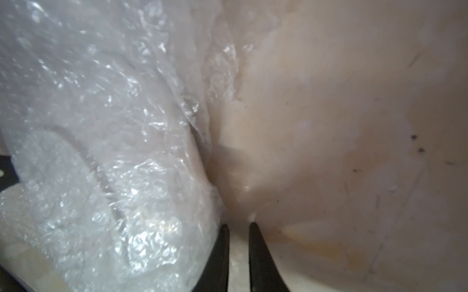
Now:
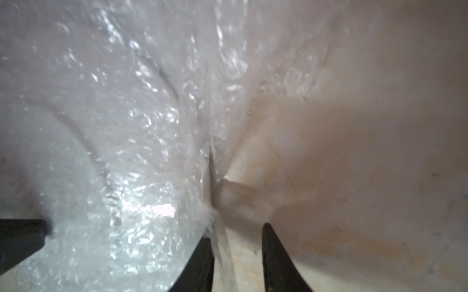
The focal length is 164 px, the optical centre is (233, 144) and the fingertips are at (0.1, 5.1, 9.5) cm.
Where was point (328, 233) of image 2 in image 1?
[269, 233]
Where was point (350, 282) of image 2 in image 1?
[297, 282]
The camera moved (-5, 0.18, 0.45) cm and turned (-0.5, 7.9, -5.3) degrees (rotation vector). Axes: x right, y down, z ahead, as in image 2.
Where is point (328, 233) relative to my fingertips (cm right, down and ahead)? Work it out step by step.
In image 1: (269, 233)
Lens distortion: small
Corrected for the turn = (269, 233) rotated by (0.5, -7.9, 5.3) degrees = (238, 232)
Disparity in x = 238 - 328 = -90 px
Pixels from centre = 238 - 233 = 5 px
Depth = (focal length * move right - pixels from centre * move ahead) / disparity = (164 * (-5) - 5 * 0.45) / (-90) = (-820 - 2.25) / (-90) = -822.25 / (-90) = 9.1 cm
Right of the camera ≈ 5.3 cm
Down from the camera ≈ 4.6 cm
Offset = (right, down, depth) - fingertips = (5.3, 4.6, 9.1) - (0.1, 5.1, 9.5) = (5.2, -0.5, -0.4) cm
Would closing now pinch that exact spot? no
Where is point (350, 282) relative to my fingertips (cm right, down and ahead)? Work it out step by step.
In image 1: (297, 282)
Lens distortion: small
Corrected for the turn = (297, 282) rotated by (0.5, -7.9, 5.3) degrees = (260, 279)
Disparity in x = 260 - 350 = -90 px
Pixels from centre = 260 - 233 = 27 px
Depth = (focal length * move right - pixels from centre * move ahead) / disparity = (164 * (-5) - 27 * 0.45) / (-90) = (-820 - 12.15) / (-90) = -832.15 / (-90) = 9.2 cm
Right of the camera ≈ 6.6 cm
Down from the camera ≈ 7.3 cm
Offset = (right, down, depth) - fingertips = (6.6, 7.3, 9.2) - (0.1, 5.1, 9.5) = (6.5, 2.2, -0.3) cm
Would closing now pinch that exact spot? no
